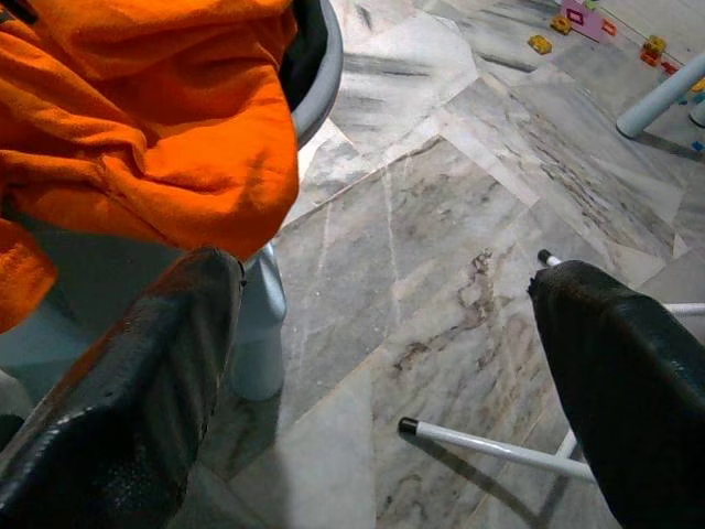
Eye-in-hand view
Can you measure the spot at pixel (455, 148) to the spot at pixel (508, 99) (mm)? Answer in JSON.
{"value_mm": 311}
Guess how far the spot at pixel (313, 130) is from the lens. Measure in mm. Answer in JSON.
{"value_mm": 247}
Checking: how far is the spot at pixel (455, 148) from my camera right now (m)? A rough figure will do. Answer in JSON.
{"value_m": 1.14}
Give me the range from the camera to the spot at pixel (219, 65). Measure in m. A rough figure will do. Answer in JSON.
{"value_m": 0.22}
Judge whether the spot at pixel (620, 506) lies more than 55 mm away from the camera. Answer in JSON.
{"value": true}
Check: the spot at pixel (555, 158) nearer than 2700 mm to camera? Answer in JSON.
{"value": true}
